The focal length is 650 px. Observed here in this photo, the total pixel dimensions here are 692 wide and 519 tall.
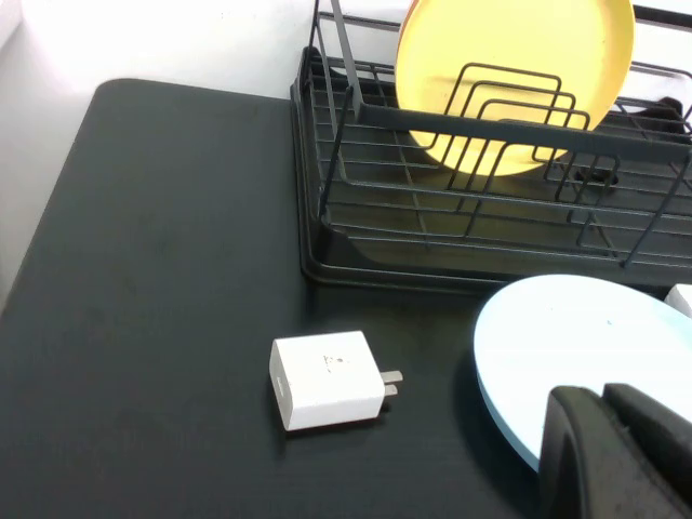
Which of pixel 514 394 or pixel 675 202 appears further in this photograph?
pixel 675 202

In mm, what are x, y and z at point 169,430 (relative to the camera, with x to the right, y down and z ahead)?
(-89, 84, 340)

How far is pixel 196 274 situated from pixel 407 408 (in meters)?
0.167

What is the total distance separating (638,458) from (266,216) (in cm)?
43.5

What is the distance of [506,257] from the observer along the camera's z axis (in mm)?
486

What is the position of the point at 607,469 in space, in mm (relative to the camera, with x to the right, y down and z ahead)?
(33, 25, 83)

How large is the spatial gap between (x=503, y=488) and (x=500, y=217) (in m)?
0.230

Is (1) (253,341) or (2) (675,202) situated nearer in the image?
(1) (253,341)

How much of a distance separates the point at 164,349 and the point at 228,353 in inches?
1.44

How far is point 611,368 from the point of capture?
1.451 feet

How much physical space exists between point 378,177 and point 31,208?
419 millimetres

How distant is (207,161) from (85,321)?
20.8 centimetres

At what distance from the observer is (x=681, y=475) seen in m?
0.086

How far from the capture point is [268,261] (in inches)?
18.22

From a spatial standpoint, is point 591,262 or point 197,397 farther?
point 591,262

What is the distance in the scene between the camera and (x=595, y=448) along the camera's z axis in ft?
0.289

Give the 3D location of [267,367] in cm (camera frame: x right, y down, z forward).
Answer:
(-4.4, 5.8, 38.5)

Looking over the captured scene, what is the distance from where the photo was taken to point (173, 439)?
337 mm

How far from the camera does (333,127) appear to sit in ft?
1.715

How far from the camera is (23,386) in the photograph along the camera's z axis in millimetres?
346

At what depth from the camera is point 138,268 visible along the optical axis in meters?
0.433
